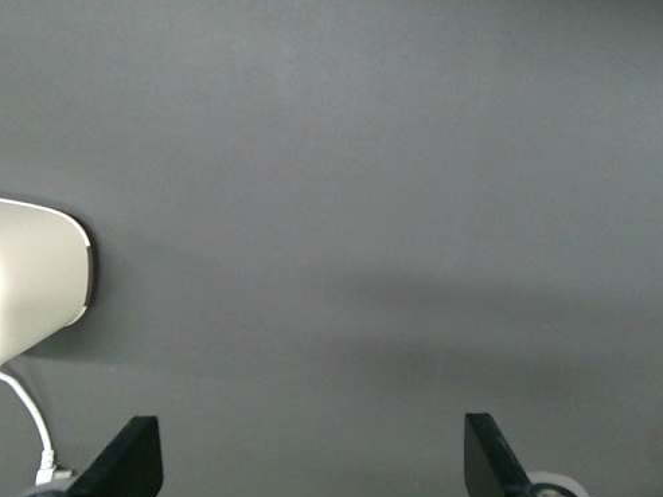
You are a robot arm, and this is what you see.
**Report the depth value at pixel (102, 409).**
626 mm

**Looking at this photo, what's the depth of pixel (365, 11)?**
518 mm

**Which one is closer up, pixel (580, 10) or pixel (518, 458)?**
pixel (580, 10)

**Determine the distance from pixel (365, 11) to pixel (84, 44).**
289 mm

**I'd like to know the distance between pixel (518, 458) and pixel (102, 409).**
499 mm

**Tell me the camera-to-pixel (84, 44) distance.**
540 mm

